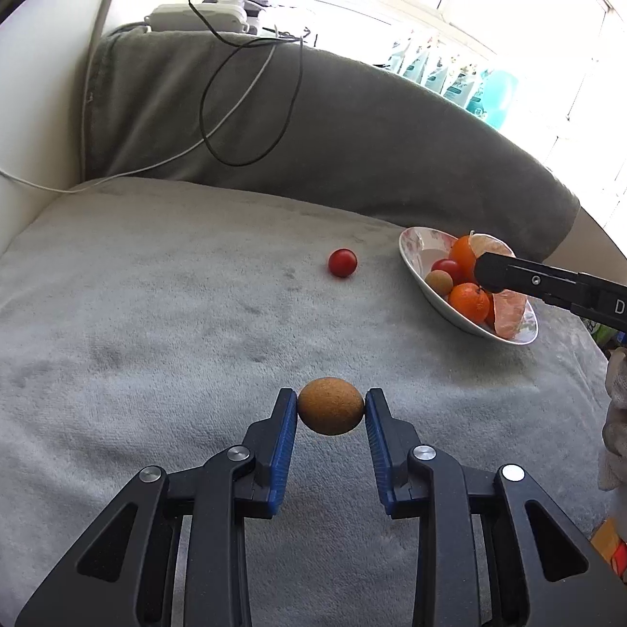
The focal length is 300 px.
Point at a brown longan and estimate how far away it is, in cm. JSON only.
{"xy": [331, 406], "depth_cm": 11.2}
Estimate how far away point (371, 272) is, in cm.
27.9
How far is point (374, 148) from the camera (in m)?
0.327
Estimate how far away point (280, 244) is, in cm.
26.5
